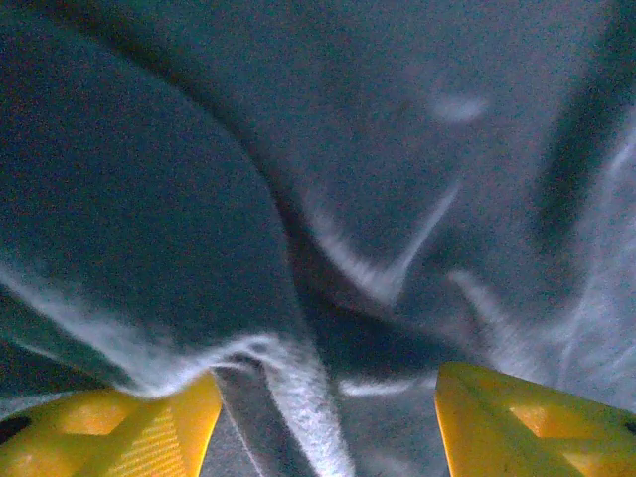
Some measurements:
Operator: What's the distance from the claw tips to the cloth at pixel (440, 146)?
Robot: 6 centimetres
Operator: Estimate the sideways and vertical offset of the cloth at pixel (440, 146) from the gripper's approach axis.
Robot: 2 centimetres right, then 5 centimetres up
